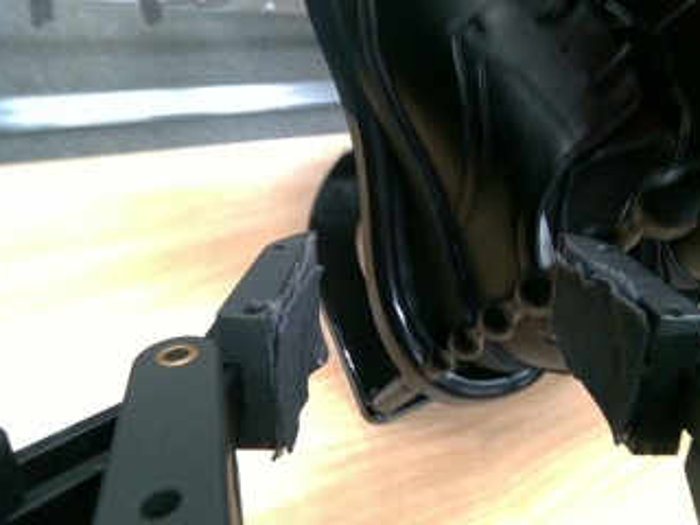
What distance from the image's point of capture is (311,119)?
132.7 cm

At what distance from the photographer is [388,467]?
1.044 ft

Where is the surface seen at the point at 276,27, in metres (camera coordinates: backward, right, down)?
(-1.460, -0.220, -0.714)

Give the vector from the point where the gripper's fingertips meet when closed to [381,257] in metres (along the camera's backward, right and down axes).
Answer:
(-0.126, -0.003, -0.005)

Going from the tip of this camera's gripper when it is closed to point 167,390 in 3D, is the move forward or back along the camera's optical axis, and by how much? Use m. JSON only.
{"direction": "back", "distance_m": 0.046}

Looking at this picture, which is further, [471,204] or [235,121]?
[235,121]

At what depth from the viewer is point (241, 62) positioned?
1358mm

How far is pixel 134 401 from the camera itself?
0.207ft

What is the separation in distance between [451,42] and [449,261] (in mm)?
91

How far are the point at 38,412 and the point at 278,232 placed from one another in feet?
0.624

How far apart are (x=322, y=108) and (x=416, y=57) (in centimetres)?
121.2

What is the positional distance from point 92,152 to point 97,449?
1211 millimetres

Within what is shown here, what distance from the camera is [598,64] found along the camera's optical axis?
0.558ft

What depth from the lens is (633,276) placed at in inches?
3.18

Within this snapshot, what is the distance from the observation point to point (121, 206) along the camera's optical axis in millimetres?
360

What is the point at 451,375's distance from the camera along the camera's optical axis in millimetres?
242

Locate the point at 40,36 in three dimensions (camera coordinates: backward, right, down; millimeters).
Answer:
(-1228, -758, -558)

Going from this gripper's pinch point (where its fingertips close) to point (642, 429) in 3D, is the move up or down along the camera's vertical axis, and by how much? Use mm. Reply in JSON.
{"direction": "down", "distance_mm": 26}

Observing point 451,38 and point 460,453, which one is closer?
point 451,38

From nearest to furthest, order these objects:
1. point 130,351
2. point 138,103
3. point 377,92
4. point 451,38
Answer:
point 451,38 < point 377,92 < point 130,351 < point 138,103

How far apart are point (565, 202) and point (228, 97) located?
125.5cm

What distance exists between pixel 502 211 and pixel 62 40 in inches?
55.53

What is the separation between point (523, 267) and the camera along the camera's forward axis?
17.8 centimetres

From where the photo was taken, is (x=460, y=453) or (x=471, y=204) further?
(x=460, y=453)

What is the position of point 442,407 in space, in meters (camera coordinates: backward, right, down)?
(-0.345, 0.069, 0.107)

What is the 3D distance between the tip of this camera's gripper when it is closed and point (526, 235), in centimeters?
8.2

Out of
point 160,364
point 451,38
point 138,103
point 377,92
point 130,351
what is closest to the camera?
point 160,364
